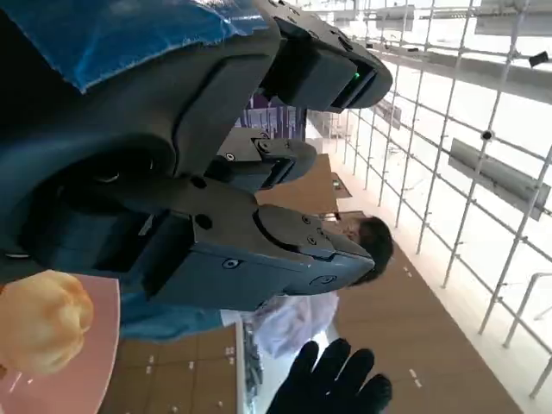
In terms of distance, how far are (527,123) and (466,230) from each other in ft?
3.122

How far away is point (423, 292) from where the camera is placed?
7.942 feet

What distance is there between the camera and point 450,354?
2002 mm

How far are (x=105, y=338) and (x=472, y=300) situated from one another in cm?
300.7

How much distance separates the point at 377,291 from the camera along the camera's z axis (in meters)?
2.445

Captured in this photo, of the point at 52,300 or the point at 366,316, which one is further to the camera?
the point at 366,316

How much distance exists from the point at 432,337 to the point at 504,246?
92.4 cm

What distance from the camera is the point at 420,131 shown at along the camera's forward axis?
328.6 centimetres

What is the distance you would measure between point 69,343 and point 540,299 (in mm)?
2765

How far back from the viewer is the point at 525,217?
222.9 centimetres

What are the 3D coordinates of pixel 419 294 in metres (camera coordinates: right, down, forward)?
(1.038, 0.612, 2.413)

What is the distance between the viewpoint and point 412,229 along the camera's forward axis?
3458 mm

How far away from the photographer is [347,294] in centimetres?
244.4

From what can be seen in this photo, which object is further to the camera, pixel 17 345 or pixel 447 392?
pixel 447 392

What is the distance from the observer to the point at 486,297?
8.441 feet

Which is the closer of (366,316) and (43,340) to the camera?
(43,340)

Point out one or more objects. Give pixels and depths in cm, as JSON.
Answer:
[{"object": "bun", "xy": [39, 321], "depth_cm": 23.8}]

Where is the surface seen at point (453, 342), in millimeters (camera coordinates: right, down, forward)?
(1098, 823, 2064)
